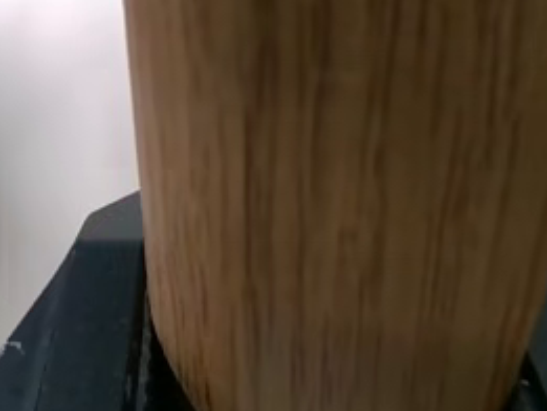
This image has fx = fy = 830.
<question>How far away from the viewer does the surface at (151, 317) sit (millimeters)? No need to be exact.</question>
<answer>67 millimeters</answer>
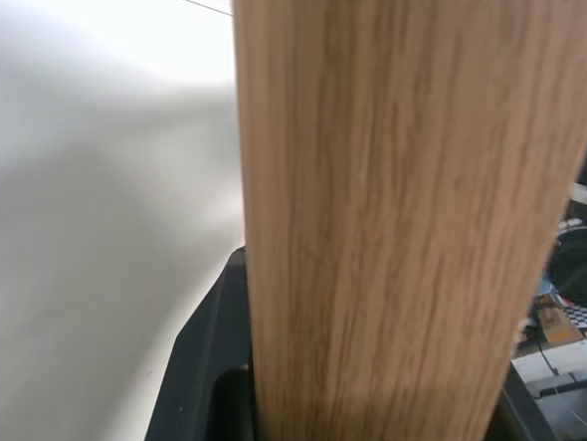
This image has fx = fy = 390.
<question>How far away from the viewer does the surface at (199, 311) sit (millimeters)? No need to be exact.</question>
<answer>71 millimeters</answer>
